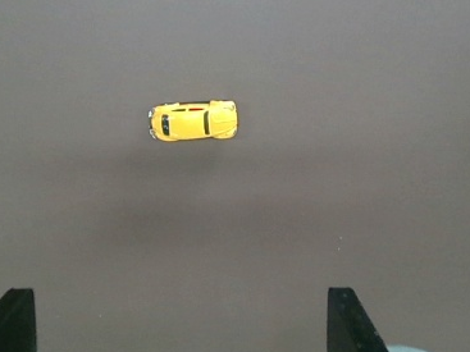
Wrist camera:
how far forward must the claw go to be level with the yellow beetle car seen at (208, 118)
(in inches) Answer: About 17.3 inches.
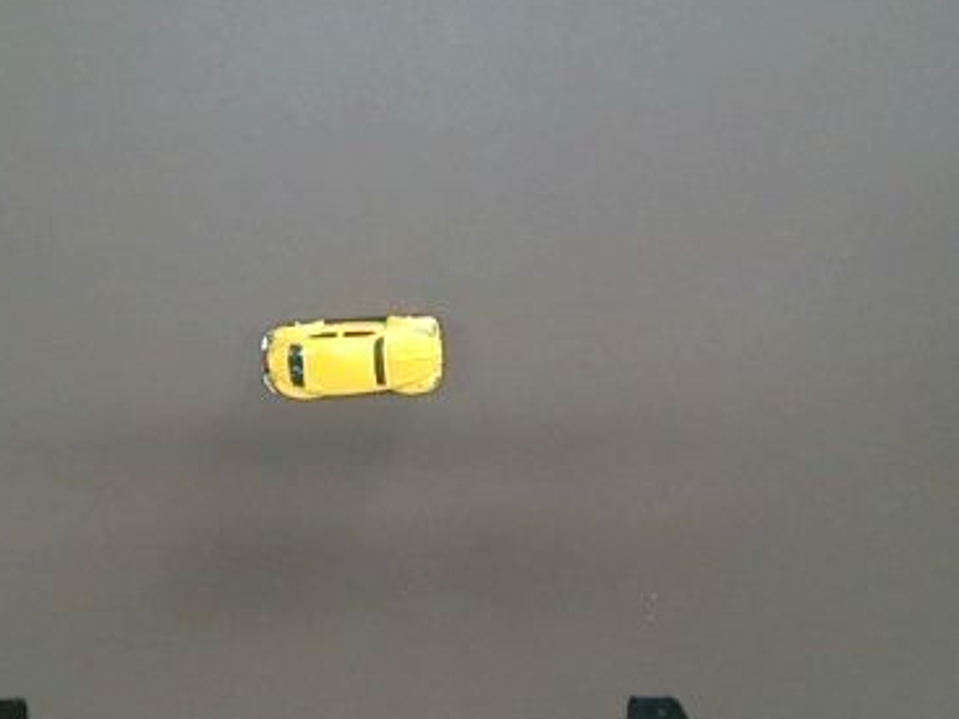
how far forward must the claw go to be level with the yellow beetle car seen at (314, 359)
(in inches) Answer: About 17.1 inches.
